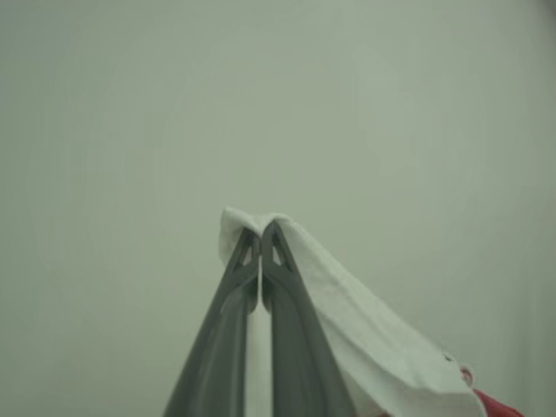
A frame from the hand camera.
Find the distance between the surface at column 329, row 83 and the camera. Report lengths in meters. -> approximately 0.465 m
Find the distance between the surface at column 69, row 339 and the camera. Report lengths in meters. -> approximately 0.214 m
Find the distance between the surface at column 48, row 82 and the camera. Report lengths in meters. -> approximately 0.286 m
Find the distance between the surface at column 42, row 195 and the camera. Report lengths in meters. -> approximately 0.222 m
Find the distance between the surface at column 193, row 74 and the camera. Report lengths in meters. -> approximately 0.361 m
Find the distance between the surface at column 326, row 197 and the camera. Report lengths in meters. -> approximately 0.428 m
